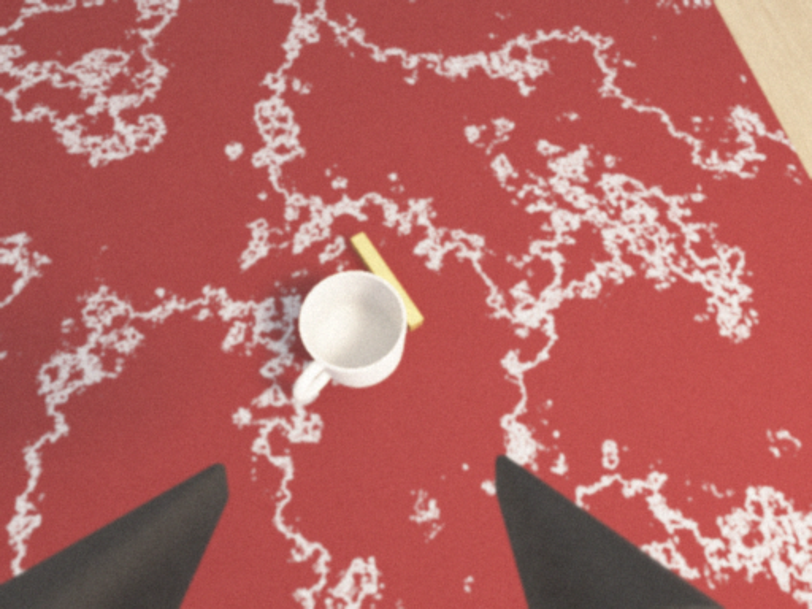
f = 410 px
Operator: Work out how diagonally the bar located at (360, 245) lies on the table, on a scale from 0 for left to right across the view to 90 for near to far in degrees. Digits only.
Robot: 57
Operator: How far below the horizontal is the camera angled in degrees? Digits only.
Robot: 69
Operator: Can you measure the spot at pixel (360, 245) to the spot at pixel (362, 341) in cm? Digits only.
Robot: 10
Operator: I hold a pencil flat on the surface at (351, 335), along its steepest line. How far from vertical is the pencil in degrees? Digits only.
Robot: 90
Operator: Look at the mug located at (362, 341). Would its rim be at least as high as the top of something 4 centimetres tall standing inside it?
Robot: Yes.
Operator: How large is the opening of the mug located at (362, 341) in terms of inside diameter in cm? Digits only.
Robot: 9
